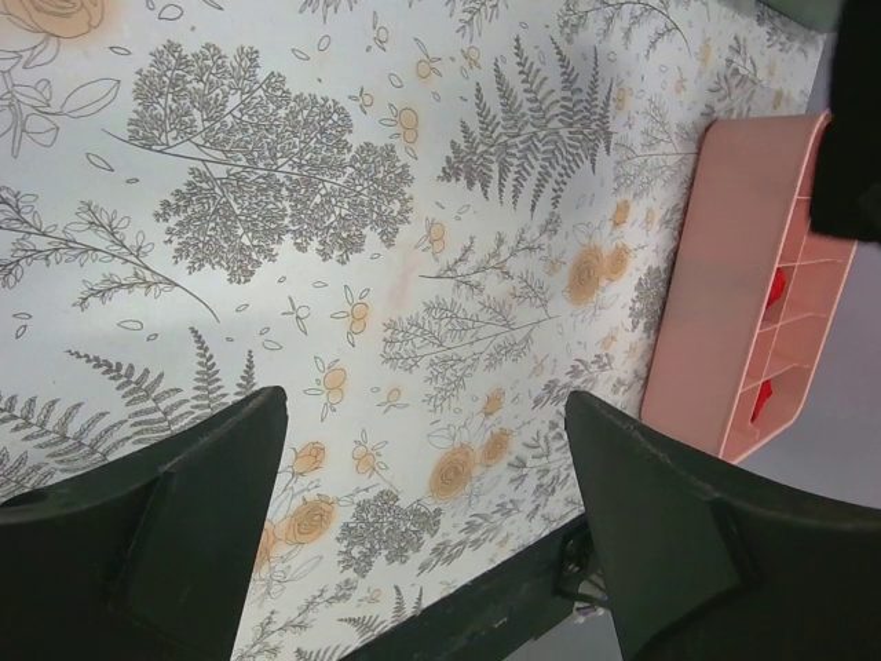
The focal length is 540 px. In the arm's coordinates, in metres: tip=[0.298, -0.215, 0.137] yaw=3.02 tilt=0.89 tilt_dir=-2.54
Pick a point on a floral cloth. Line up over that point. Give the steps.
Floral cloth: pixel (399, 212)
Going straight down, the gripper lands at: (241, 309)
Error right in the picture ≈ 0.084 m
Error up in the picture ≈ 0.034 m
Picture right, in the arm's axes = (cos(yaw), sin(yaw)) = (cos(3.02), sin(3.02)) = (-0.993, 0.121)
Picture up, in the arm's axes = (-sin(yaw), cos(yaw)) = (-0.121, -0.993)
Move = error right * picture right + error up * picture up = 0.084 * (-0.993, 0.121) + 0.034 * (-0.121, -0.993) = (-0.088, -0.024) m
New position = tip + move = (0.298, -0.215) + (-0.088, -0.024) = (0.210, -0.239) m
Distance to move = sqrt((-0.088)^2 + (-0.024)^2) = 0.091 m
Lined up before the move (within 0.02 m)? 0.091 >= 0.02, so no
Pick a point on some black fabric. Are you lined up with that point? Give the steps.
Black fabric: pixel (845, 198)
Going straight down, the gripper lands at: (241, 309)
Error right in the picture ≈ 0.216 m
Error up in the picture ≈ 0.046 m
Picture right, in the arm's axes = (cos(yaw), sin(yaw)) = (cos(3.02), sin(3.02)) = (-0.993, 0.121)
Picture up, in the arm's axes = (-sin(yaw), cos(yaw)) = (-0.121, -0.993)
Move = error right * picture right + error up * picture up = 0.216 * (-0.993, 0.121) + 0.046 * (-0.121, -0.993) = (-0.220, -0.020) m
New position = tip + move = (0.298, -0.215) + (-0.220, -0.020) = (0.078, -0.235) m
Distance to move = sqrt((-0.220)^2 + (-0.020)^2) = 0.221 m
Lined up (within 0.02 m)? 0.221 >= 0.02, so no
